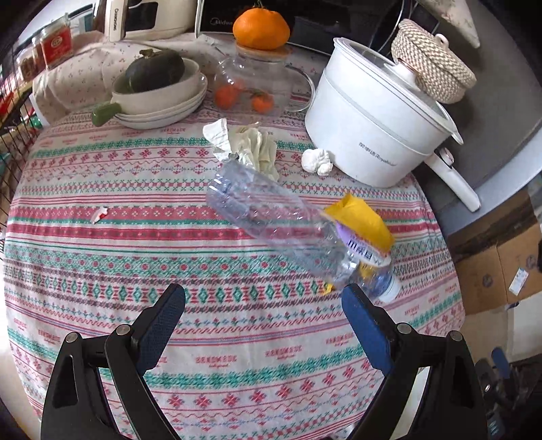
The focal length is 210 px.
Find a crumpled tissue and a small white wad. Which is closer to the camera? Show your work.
Crumpled tissue: at (251, 146), depth: about 24.9 cm
Small white wad: at (317, 161), depth: about 28.9 cm
Compare the depths: 24.9 < 28.9
Answer: crumpled tissue
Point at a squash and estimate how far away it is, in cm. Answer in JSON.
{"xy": [154, 71], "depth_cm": 21.3}
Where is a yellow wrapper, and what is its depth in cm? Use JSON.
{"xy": [362, 223], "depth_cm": 23.0}
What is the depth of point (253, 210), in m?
0.201
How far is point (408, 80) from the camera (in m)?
0.196
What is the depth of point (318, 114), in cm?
28.4
